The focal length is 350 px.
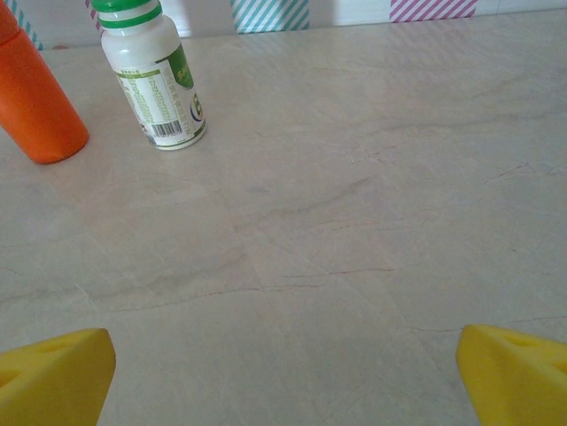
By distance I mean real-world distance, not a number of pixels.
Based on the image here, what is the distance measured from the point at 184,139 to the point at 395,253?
0.178m

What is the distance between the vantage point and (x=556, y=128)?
24.3cm

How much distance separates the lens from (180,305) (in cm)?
18.7

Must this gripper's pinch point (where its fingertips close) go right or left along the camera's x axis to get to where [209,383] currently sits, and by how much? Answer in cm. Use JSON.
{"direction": "left", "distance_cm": 3.4}

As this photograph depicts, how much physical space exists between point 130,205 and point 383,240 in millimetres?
170

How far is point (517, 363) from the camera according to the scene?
0.233 feet

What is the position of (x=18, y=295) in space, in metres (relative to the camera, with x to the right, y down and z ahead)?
(-0.154, 0.048, 0.203)

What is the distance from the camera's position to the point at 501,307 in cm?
16.7

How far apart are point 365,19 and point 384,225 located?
0.946 feet

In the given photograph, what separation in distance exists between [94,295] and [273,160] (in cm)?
14.5

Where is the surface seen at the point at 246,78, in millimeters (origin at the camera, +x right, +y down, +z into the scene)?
(-32, -132, 338)

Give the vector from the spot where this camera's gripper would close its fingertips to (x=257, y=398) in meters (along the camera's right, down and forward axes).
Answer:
(-0.011, 0.046, 0.060)

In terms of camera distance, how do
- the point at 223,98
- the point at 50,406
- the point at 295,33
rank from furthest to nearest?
1. the point at 295,33
2. the point at 223,98
3. the point at 50,406

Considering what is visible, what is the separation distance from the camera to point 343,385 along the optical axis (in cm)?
15.2

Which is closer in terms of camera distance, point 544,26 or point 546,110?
point 546,110

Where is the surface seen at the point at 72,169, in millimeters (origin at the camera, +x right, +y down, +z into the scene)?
(-166, -35, 277)

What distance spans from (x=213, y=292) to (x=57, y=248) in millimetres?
115

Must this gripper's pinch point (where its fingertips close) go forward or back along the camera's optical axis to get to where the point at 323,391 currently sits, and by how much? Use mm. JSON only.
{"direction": "forward", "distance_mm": 59}

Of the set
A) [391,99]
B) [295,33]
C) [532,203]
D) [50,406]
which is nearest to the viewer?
[50,406]

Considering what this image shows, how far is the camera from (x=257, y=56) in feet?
1.197

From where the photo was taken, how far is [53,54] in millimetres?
434

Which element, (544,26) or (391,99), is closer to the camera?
(391,99)

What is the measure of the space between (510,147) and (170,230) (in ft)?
0.771

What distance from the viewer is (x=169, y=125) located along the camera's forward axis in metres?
0.258

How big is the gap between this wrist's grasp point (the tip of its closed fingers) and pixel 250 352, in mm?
82

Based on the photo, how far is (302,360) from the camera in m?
0.161

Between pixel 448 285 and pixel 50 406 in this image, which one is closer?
pixel 50 406
